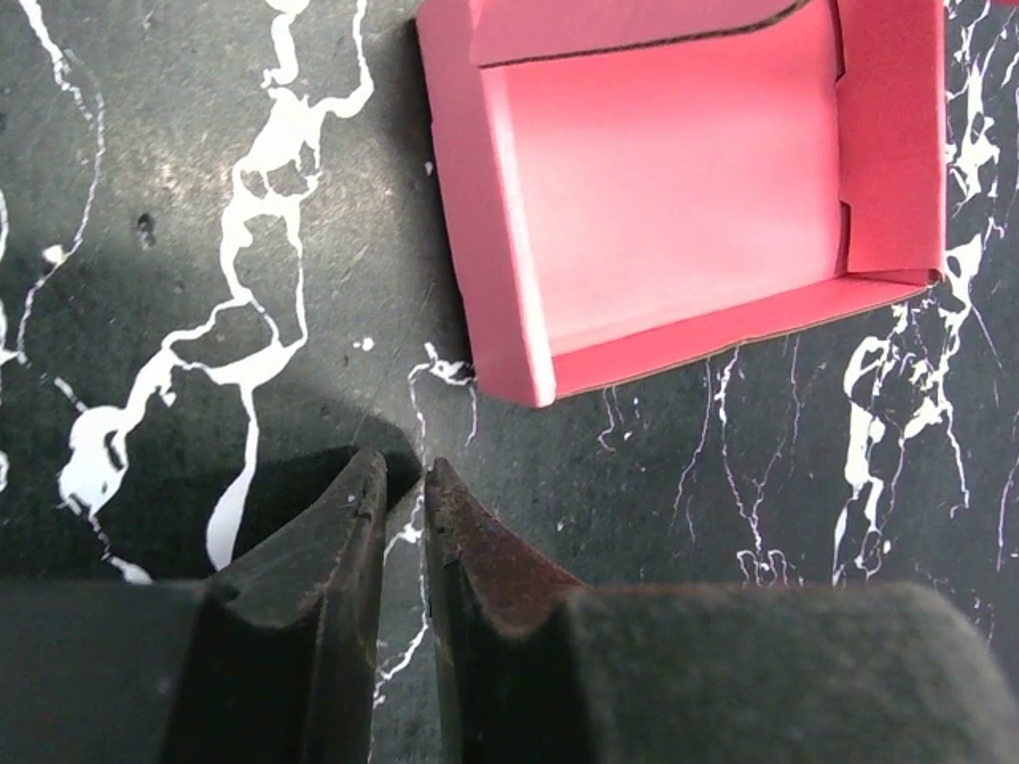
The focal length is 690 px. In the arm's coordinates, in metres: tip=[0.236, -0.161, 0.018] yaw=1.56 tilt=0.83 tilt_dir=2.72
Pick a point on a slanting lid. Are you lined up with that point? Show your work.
Slanting lid: pixel (526, 31)
Going straight down, the gripper lands at: (393, 465)
Error right in the image ≈ 0.006 m
Error up in the image ≈ 0.079 m
Image right, in the arm's axes = (cos(yaw), sin(yaw)) = (cos(1.56), sin(1.56)) = (0.011, 1.000)
Image up, in the arm's axes = (-sin(yaw), cos(yaw)) = (-1.000, 0.011)
Move = error right × image right + error up × image up = 0.006 × (0.011, 1.000) + 0.079 × (-1.000, 0.011) = (-0.079, 0.007) m
Target = tip + move = (0.236, -0.161) + (-0.079, 0.007) = (0.157, -0.154) m
Distance to move = √((-0.079)² + 0.007²) = 0.079 m
Lined up (within 0.02 m)? 0.079 ≥ 0.02, so no
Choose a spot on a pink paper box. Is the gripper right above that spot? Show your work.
Pink paper box: pixel (690, 144)
Going straight down, the gripper lands at: (393, 465)
Error right in the image ≈ 0.077 m
Error up in the image ≈ 0.075 m
Image right, in the arm's axes = (cos(yaw), sin(yaw)) = (cos(1.56), sin(1.56)) = (0.011, 1.000)
Image up, in the arm's axes = (-sin(yaw), cos(yaw)) = (-1.000, 0.011)
Move = error right × image right + error up × image up = 0.077 × (0.011, 1.000) + 0.075 × (-1.000, 0.011) = (-0.074, 0.078) m
Target = tip + move = (0.236, -0.161) + (-0.074, 0.078) = (0.162, -0.083) m
Distance to move = √((-0.074)² + 0.078²) = 0.108 m
Lined up (within 0.02 m)? 0.108 ≥ 0.02, so no
